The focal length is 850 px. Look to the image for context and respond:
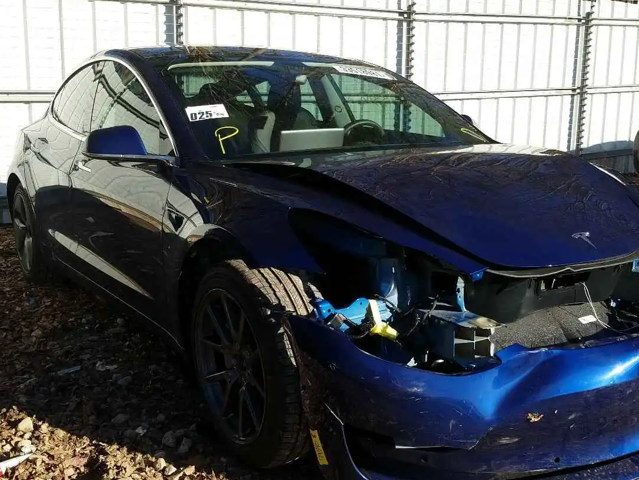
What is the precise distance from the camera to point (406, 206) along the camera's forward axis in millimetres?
2826

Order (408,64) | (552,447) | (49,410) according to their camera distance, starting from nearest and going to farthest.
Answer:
(552,447), (49,410), (408,64)

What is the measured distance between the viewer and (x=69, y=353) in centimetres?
443

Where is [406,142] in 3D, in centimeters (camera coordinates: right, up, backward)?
(40, 45, -394)

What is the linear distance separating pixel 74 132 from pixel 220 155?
1.43 meters

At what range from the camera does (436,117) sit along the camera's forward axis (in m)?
4.31

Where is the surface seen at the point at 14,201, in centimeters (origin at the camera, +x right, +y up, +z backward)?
(-203, 25, -579)

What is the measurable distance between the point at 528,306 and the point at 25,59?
6379mm

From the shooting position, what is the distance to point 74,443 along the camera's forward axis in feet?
11.2

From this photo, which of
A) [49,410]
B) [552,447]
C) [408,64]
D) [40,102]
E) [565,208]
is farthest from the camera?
[408,64]

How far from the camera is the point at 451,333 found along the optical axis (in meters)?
2.58

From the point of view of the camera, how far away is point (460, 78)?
10294 mm

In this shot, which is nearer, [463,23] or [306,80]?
[306,80]

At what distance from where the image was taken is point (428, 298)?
2802 mm

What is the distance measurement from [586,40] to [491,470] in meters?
9.95

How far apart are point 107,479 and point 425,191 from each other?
5.01 feet

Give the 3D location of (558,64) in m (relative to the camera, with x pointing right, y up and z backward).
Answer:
(3.16, 2.32, -11.22)

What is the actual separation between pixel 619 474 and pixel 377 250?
104 centimetres

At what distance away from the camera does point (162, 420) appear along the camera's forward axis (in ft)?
11.7

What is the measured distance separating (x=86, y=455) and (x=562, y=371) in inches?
73.1

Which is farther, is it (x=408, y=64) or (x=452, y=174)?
(x=408, y=64)

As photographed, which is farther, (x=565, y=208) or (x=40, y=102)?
(x=40, y=102)

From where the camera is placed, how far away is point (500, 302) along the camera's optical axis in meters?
2.77
